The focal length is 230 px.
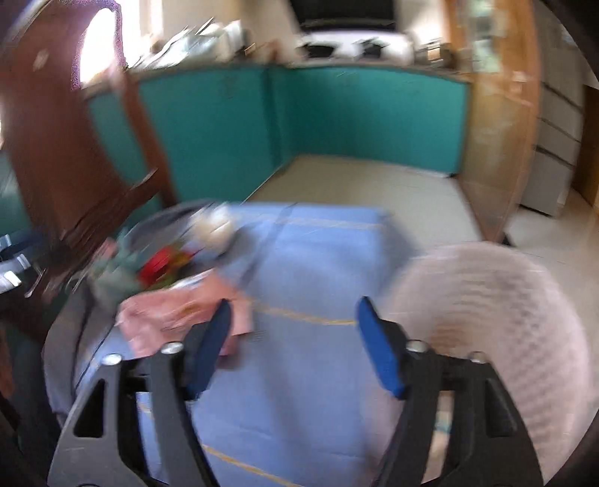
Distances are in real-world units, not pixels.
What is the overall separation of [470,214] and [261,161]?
4.227 feet

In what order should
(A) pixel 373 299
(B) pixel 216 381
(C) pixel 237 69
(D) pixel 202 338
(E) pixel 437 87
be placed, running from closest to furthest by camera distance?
(D) pixel 202 338 → (B) pixel 216 381 → (A) pixel 373 299 → (C) pixel 237 69 → (E) pixel 437 87

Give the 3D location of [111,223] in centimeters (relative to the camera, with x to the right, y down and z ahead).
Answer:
(-29.7, -3.1, 28.0)

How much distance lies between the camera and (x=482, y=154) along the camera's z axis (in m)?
0.928

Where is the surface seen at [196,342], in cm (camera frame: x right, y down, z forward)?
(-3.8, 3.7, 7.5)

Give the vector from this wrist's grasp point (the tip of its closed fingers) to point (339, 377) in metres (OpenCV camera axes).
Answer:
(0.034, 0.074, 0.036)

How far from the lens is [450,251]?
0.608ft

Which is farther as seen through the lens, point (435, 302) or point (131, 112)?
point (131, 112)

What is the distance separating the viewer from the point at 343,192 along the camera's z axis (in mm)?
1307

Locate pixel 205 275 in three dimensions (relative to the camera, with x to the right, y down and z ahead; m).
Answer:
(-0.091, 0.032, 0.216)

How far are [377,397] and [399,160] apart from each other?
169.5 cm

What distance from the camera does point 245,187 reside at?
1184mm

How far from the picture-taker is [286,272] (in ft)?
0.881

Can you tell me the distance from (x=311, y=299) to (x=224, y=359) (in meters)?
0.108

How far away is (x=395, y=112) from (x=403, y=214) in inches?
29.93

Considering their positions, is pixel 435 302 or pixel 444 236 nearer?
pixel 435 302

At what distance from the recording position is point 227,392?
162 mm

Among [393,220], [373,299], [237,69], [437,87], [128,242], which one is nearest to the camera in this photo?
[373,299]

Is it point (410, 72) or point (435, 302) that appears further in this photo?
point (410, 72)

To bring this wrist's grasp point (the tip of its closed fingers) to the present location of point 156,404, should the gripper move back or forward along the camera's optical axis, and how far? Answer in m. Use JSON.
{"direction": "back", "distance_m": 0.086}

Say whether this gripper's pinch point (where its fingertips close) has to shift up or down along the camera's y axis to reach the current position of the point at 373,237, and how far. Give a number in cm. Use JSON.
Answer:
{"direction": "up", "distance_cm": 4.4}

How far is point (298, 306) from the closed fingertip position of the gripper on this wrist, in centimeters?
10.4

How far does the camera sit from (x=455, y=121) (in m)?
1.134

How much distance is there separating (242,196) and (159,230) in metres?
0.827

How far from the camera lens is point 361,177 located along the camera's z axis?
1.450 metres

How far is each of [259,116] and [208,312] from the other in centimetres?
122.5

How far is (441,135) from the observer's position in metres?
1.241
